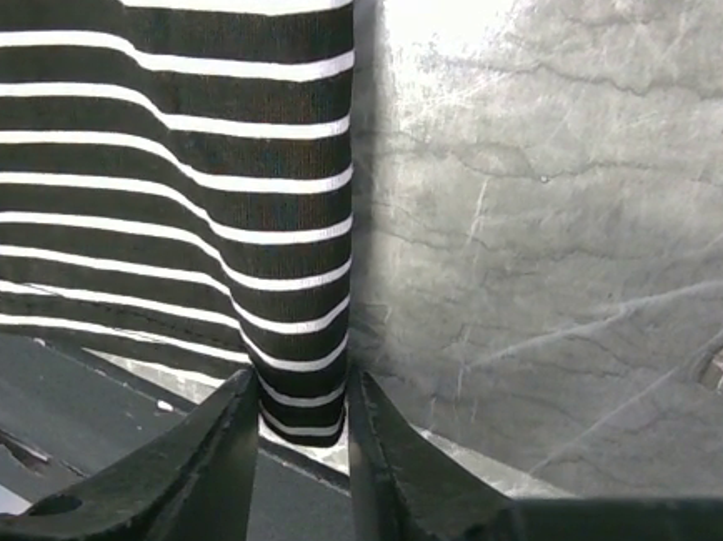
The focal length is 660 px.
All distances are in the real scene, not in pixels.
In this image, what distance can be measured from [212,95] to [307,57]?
0.060ft

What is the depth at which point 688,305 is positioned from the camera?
0.10 m

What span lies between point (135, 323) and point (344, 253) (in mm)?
66

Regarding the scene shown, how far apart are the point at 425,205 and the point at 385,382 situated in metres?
0.05

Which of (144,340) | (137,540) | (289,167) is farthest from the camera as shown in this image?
(144,340)

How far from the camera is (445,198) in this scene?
0.11 meters

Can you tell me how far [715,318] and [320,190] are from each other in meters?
0.07

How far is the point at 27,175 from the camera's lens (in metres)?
0.14

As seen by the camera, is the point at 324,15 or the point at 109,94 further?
the point at 109,94

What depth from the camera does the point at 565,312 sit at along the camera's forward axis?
0.12 m

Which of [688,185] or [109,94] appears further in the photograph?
[109,94]

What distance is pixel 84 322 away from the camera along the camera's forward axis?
0.17 metres

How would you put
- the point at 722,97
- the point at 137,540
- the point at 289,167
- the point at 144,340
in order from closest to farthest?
the point at 137,540
the point at 722,97
the point at 289,167
the point at 144,340

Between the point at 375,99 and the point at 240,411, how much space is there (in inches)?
2.46

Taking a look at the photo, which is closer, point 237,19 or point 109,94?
point 237,19

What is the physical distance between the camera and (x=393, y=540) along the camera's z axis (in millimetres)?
59

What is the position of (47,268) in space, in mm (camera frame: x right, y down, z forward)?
(-77, 0, 156)

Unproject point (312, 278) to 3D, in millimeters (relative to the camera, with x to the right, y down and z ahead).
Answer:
(-9, 2, 122)

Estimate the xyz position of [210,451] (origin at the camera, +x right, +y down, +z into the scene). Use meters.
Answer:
(-0.023, 0.027, 0.096)

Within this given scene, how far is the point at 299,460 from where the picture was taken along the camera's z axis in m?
0.18

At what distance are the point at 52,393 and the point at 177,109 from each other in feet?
0.49

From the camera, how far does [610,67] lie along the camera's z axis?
0.09 metres

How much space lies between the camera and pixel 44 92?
0.13 m
